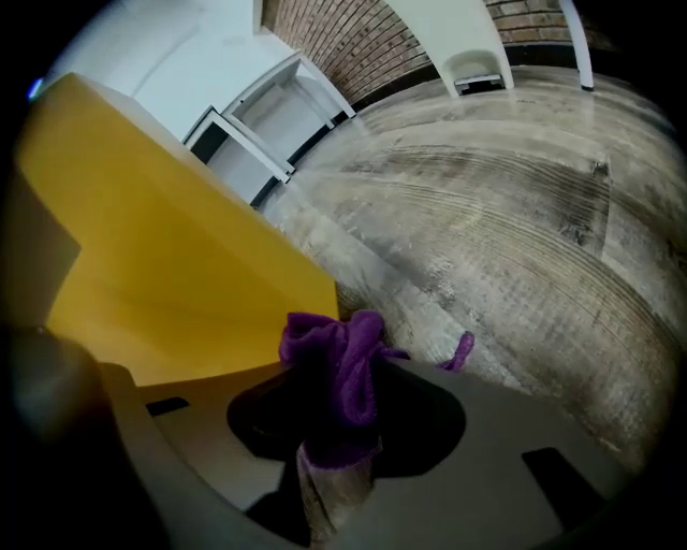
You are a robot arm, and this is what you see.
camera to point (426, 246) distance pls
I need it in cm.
13.7cm
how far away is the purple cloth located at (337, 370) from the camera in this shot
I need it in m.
0.096m
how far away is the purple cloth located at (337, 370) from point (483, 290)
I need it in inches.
4.4in
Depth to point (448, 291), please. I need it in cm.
10.8cm
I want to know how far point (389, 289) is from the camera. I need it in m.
0.142m
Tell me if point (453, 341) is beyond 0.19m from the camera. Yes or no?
No
